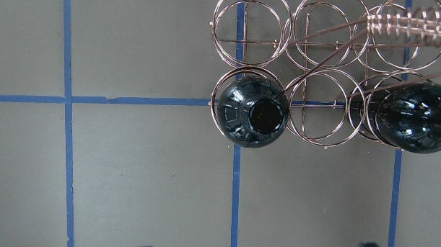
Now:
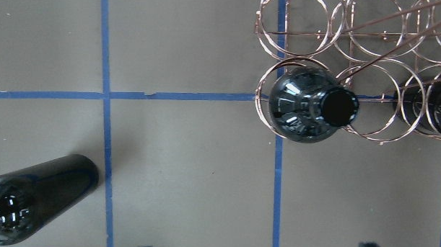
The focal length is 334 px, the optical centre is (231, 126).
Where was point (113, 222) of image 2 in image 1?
[74, 224]
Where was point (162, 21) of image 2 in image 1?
[123, 27]
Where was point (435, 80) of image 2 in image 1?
[375, 89]
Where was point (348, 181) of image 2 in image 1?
[302, 183]
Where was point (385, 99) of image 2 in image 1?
[337, 105]
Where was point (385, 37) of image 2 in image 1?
[337, 47]
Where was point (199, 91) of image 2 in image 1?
[160, 96]
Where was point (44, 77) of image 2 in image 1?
[4, 80]
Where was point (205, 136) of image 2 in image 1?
[166, 140]
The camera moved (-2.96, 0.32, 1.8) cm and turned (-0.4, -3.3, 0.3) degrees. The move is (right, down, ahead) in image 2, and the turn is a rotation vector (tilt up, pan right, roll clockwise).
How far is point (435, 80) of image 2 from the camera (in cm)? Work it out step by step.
Same point in image 1: (375, 89)
Lens distortion: small
Without the rotation = (375, 89) rotated by (0.4, 3.3, -0.3) degrees = (398, 85)
Parallax in x = 398 - 435 = -37 px
Pixels from centre = 398 - 231 = 167 px
Depth = (focal length × move right - pixels from centre × move ahead) / parallax = (334 × (-2.96) - 167 × 1.8) / (-37) = (-988.64 - 300.6) / (-37) = -1289.24 / (-37) = 34.8 cm
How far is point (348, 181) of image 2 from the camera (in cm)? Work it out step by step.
Same point in image 1: (302, 183)
Lens distortion: small
Without the rotation = (302, 183) rotated by (0.4, 3.3, -0.3) degrees = (323, 181)
Parallax in x = 323 - 348 = -25 px
Pixels from centre = 323 - 231 = 92 px
Depth = (focal length × move right - pixels from centre × move ahead) / parallax = (334 × (-2.96) - 92 × 1.8) / (-25) = (-988.64 - 165.6) / (-25) = -1154.24 / (-25) = 46.2 cm
